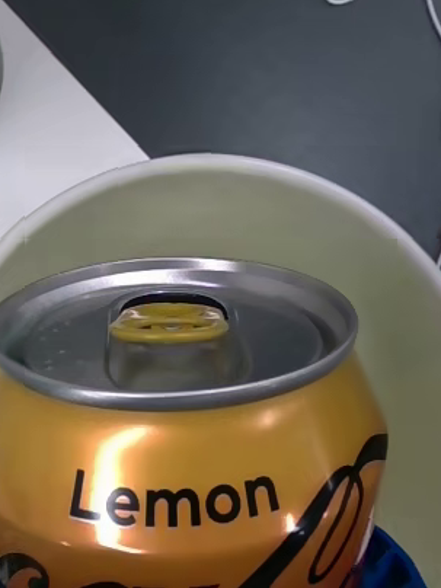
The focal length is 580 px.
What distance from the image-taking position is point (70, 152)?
0.440m

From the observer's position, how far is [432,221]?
602 millimetres

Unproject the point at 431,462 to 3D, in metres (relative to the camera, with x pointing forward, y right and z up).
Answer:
(0.238, 0.087, -0.070)

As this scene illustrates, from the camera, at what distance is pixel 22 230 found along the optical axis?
7.92 inches

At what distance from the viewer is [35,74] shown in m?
0.445

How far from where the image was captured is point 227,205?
237 millimetres

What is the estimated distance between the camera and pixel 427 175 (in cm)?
61.0

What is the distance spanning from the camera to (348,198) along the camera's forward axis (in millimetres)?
212

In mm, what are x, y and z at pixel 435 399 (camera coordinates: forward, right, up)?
(239, 89, -44)

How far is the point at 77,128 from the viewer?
44.3cm

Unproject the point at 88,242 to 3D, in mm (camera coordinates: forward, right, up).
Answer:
(235, -55, 21)

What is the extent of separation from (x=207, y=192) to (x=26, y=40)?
0.310 metres

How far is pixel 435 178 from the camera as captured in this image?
2.005 ft
